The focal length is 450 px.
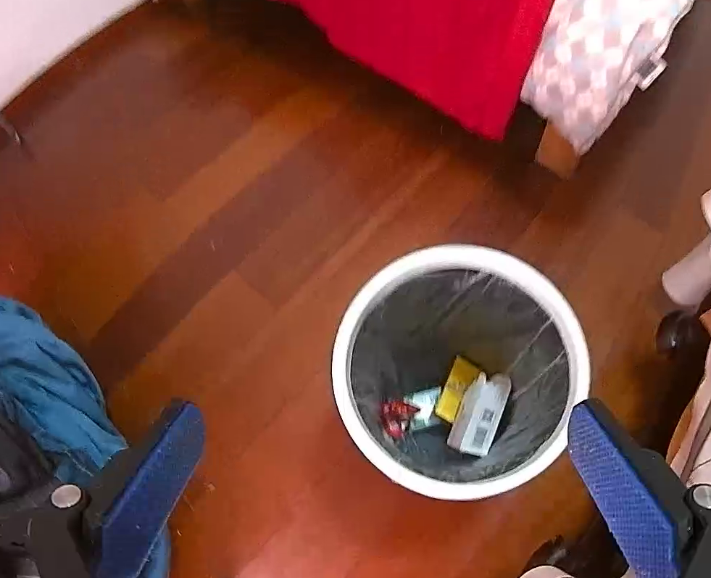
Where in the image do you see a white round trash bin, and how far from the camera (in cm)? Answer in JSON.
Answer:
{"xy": [359, 332], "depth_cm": 42.3}

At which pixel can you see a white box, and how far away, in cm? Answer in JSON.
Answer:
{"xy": [480, 413], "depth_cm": 52.6}

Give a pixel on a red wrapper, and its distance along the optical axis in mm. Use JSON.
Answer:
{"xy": [395, 415], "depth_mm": 568}

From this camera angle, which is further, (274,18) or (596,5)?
(274,18)

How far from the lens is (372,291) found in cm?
42.2

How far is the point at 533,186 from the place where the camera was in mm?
787

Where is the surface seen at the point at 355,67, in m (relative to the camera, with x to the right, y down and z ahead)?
(-0.006, -0.527, 0.970)

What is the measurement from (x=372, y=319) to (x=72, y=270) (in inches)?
26.92

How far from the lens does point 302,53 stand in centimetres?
101.5

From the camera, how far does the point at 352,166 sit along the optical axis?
832mm

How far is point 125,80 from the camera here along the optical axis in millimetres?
1043

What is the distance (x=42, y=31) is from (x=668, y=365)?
1.847 m

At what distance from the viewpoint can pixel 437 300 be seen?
1.607 ft

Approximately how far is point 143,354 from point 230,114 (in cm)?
55.9

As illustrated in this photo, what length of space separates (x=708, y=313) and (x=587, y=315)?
24.1cm

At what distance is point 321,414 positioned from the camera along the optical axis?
2.074 ft

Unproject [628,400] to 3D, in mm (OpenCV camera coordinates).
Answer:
(431, 183, 598)

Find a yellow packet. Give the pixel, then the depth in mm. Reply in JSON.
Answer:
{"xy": [454, 379], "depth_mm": 585}

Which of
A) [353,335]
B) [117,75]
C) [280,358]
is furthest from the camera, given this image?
[117,75]

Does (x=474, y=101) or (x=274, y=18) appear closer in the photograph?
(x=474, y=101)

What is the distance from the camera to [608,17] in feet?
1.467
